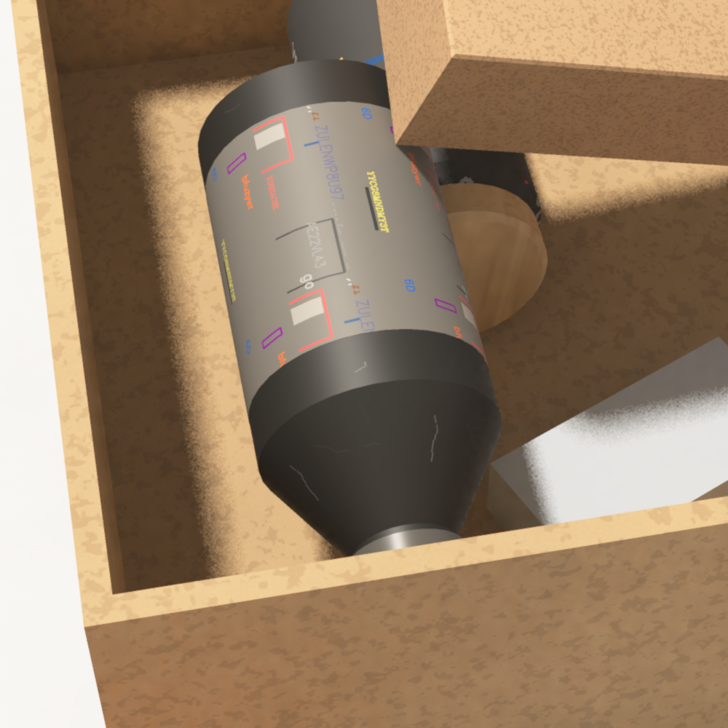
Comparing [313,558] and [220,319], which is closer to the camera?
[313,558]

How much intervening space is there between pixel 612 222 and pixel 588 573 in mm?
228

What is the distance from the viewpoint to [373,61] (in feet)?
1.999

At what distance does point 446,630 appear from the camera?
45.0cm

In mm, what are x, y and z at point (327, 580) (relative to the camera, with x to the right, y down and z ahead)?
(-8, 46, 428)

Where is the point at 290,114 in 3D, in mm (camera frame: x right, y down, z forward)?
(-19, -65, 526)

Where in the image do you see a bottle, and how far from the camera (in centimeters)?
(347,309), 49.3 centimeters

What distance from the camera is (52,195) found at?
0.497m

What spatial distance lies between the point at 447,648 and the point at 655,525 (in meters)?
0.057

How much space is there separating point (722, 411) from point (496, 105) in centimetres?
12.1

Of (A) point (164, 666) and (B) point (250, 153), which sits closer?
(A) point (164, 666)

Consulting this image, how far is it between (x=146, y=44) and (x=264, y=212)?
193mm

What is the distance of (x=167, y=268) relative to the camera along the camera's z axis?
63.7 centimetres

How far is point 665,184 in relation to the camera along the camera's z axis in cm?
65.9

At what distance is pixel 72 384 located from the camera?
1.511 feet

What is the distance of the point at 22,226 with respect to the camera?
2.141 feet

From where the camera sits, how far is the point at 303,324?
0.495m

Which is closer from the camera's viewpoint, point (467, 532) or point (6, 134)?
point (467, 532)
